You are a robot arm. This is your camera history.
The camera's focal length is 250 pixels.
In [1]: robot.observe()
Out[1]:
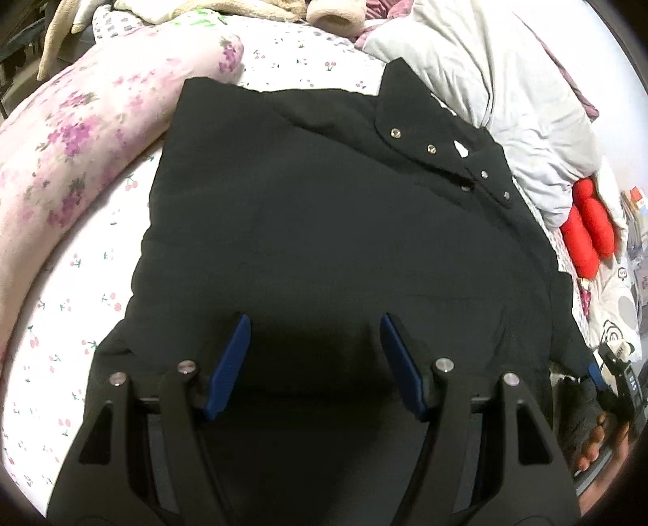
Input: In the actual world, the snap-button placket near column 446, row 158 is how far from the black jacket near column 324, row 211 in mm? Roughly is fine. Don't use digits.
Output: One hundred seventy-four millimetres
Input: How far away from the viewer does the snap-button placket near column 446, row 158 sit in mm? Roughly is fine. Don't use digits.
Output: Two hundred thirty-eight millimetres
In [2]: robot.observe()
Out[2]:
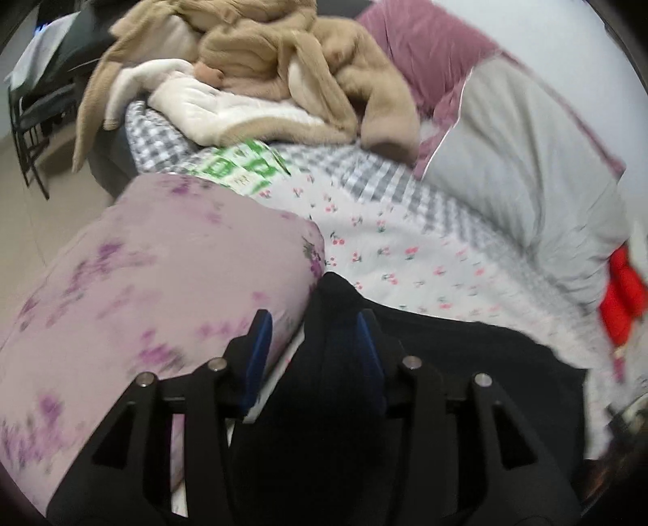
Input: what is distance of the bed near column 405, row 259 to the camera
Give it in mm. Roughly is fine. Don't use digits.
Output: Two hundred seventy-eight millimetres
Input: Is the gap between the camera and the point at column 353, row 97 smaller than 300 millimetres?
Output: Nope
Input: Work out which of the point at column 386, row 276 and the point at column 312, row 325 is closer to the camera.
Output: The point at column 312, row 325
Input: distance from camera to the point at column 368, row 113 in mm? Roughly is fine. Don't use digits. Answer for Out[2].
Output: Four hundred thirty-seven millimetres
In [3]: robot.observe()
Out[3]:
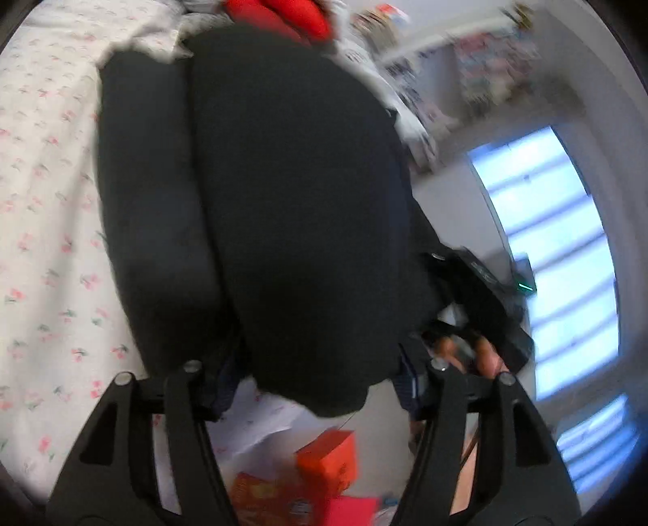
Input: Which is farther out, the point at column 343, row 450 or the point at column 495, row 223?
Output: The point at column 495, row 223
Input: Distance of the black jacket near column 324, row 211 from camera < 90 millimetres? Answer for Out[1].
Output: Nope
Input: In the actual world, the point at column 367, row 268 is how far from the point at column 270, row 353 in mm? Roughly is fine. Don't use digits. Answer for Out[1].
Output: Eighty-six millimetres
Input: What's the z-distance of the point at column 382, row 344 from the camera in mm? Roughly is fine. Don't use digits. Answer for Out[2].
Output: Ninety-two millimetres
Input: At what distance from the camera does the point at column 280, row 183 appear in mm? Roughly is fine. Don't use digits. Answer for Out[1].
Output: One hundred sixty-eight millimetres
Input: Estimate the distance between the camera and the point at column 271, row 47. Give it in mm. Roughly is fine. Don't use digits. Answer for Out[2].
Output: Four hundred nineteen millimetres
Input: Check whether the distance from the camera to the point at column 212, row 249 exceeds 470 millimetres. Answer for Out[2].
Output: Nope
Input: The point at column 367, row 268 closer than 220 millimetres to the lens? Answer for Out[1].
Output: Yep
